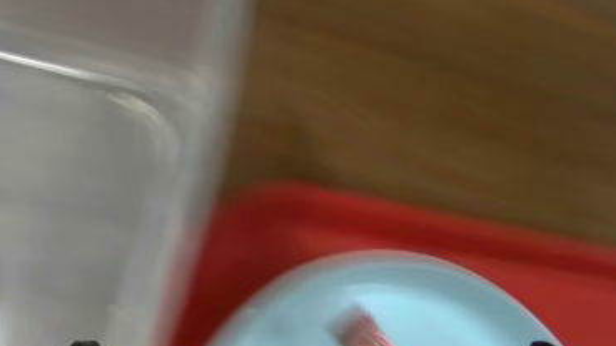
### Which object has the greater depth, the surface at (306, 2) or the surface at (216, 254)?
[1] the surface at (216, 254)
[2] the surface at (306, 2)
2

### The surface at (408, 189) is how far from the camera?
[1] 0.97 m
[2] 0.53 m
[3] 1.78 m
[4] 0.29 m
4

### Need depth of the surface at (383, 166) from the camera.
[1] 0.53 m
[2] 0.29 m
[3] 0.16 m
2

